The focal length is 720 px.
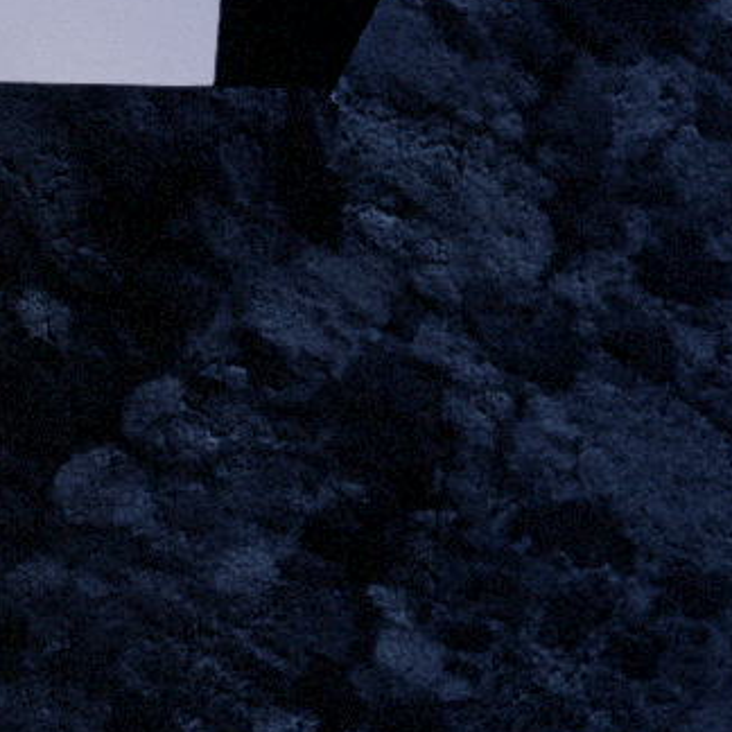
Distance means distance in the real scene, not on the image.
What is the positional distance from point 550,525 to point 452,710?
1.62 ft

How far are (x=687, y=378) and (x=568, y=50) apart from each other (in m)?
0.87

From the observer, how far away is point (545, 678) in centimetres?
159

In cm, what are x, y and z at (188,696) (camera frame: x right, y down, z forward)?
(-36, 68, 139)

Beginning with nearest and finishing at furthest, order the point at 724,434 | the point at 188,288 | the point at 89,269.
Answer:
1. the point at 89,269
2. the point at 188,288
3. the point at 724,434

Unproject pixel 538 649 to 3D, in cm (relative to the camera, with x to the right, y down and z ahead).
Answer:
(41, 67, 161)

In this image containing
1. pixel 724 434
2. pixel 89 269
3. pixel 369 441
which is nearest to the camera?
pixel 89 269

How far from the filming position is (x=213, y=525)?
1.48 metres

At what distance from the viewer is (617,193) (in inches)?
75.7

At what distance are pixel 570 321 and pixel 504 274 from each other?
20cm

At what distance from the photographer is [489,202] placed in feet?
5.95

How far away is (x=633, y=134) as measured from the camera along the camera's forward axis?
1973 millimetres

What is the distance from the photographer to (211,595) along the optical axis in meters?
1.44

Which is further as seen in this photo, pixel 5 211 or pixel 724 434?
pixel 724 434

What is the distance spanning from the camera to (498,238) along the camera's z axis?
1802 millimetres

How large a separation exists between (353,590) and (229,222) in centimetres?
80

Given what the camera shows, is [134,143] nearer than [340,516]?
Yes

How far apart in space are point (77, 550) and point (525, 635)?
3.29 ft

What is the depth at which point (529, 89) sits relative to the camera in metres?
1.91

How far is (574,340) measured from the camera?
1.80 metres

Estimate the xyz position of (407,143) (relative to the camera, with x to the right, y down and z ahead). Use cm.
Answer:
(10, -49, 179)

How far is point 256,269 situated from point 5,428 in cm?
59

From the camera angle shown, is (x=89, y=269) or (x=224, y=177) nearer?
(x=89, y=269)
